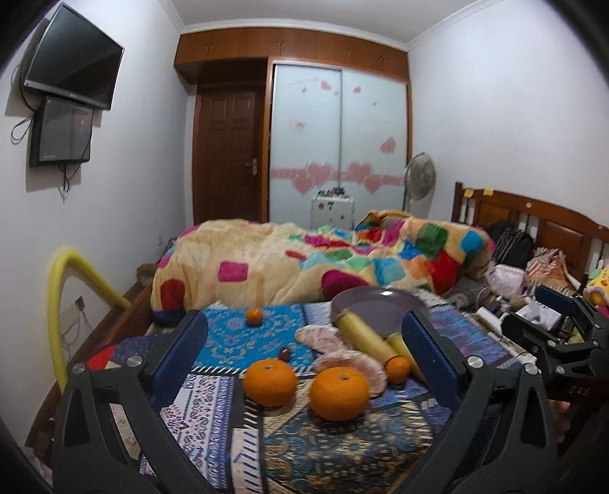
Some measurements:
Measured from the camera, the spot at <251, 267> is two feet away.
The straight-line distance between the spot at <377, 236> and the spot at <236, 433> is four feet.
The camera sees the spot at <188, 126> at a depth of eight feet.
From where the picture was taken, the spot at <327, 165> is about seven feet away.
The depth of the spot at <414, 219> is three feet.
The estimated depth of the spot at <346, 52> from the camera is six feet.
